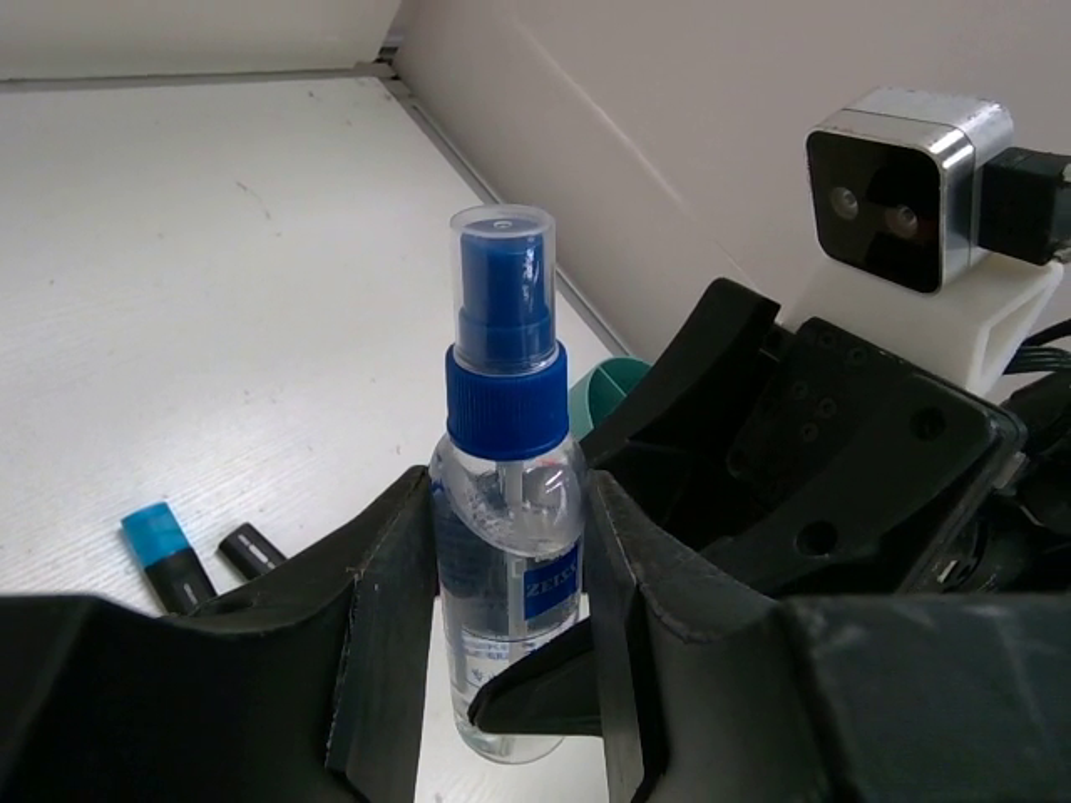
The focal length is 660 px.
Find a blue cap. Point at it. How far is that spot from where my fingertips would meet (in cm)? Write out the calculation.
Where the fingertips would meet: pixel (514, 482), depth ~ 14.9 cm
Blue cap: pixel (154, 534), depth ~ 37.1 cm
Ahead = object depth - fingertip depth = 37.1 - 14.9 = 22.2 cm
Right of the fingertips ~ -21.4 cm
Down from the fingertips ~ 5.4 cm
Total distance = sqrt(ahead**2 + right**2 + down**2) = sqrt(22.2**2 + (-21.4)**2 + 5.4**2) = 31.3 cm
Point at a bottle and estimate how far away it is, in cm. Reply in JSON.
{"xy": [507, 464], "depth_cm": 11.5}
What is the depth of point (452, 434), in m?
0.12
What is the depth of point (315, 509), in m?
0.45
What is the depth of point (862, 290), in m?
0.17
